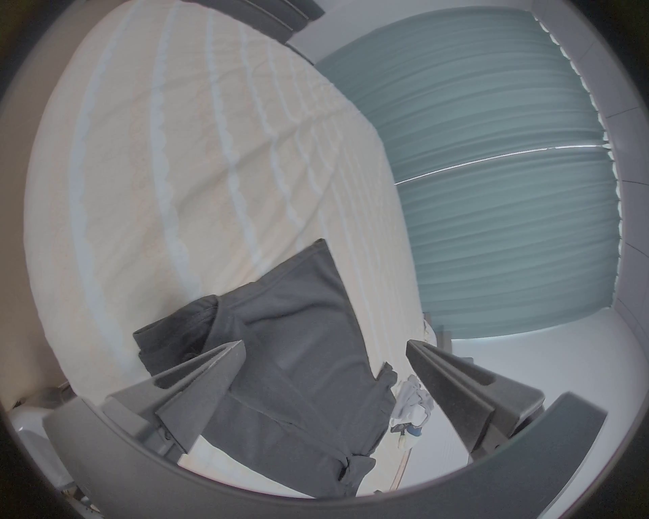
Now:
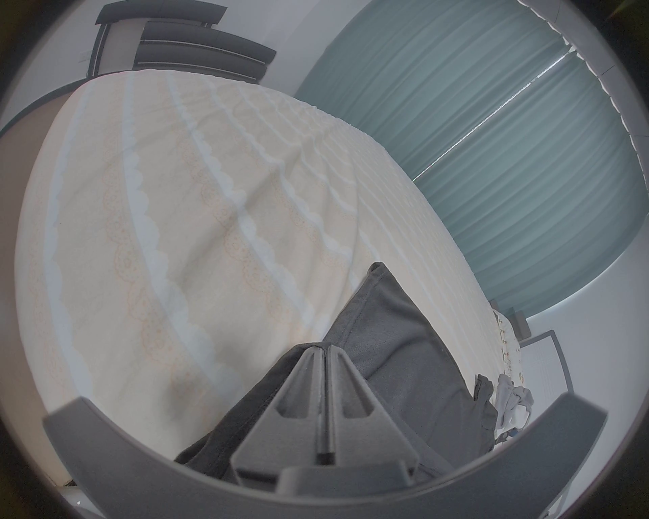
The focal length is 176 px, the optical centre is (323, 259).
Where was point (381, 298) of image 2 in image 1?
[314, 265]
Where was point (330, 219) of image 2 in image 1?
[297, 194]
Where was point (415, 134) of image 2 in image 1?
[417, 144]
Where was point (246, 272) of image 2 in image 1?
[223, 214]
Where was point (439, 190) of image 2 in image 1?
[417, 201]
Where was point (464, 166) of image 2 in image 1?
[447, 190]
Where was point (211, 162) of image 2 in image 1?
[220, 119]
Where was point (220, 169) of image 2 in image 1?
[225, 128]
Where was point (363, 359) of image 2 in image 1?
[285, 298]
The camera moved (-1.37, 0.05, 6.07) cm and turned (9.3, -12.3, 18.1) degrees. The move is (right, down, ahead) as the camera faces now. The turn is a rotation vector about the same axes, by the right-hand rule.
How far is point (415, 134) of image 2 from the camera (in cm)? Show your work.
Same point in image 1: (417, 144)
Lens distortion: too large to triangulate
Depth ≈ 112.9 cm
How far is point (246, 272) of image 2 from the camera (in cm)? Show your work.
Same point in image 1: (223, 214)
Lens distortion: too large to triangulate
Depth ≈ 12.4 cm
